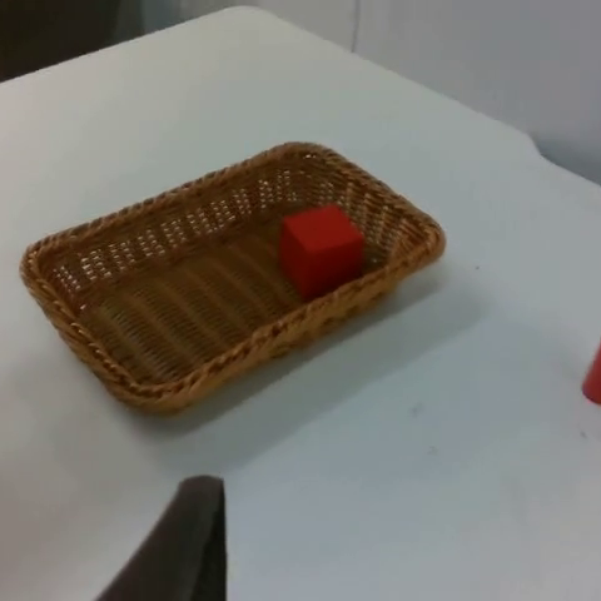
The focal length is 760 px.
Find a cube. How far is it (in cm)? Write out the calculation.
Location: (322, 244)
Endpoints: (282, 267), (357, 230)
Apparent size = sqrt((357 - 282)**2 + (267 - 230)**2) = 84 px
Physical size ~ 6.9 cm
Depth = focal length * physical size / apparent size = 760 * 6.9 / 84 = 62.4 cm
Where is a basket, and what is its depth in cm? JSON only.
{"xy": [165, 293], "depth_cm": 61.8}
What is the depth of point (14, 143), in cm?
81.1
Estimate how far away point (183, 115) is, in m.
0.86
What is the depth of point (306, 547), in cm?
46.9
